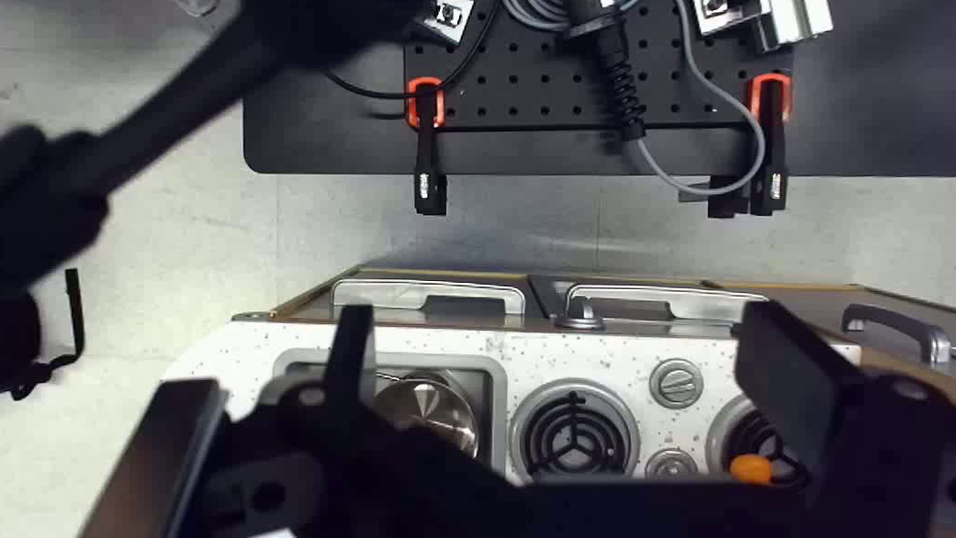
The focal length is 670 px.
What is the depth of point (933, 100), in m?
0.54
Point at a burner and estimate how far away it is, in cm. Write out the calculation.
Location: (574, 427)
Opposite edges: (511, 431), (635, 425)
Apparent size = √((635 − 511)² + (431 − 425)²) = 124 px
Physical size ≈ 13.2 cm
Distance = focal length × physical size ÷ apparent size = 670 × 13.2 ÷ 124 = 71.3 cm
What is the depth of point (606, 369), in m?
0.72
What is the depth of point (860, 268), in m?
1.26
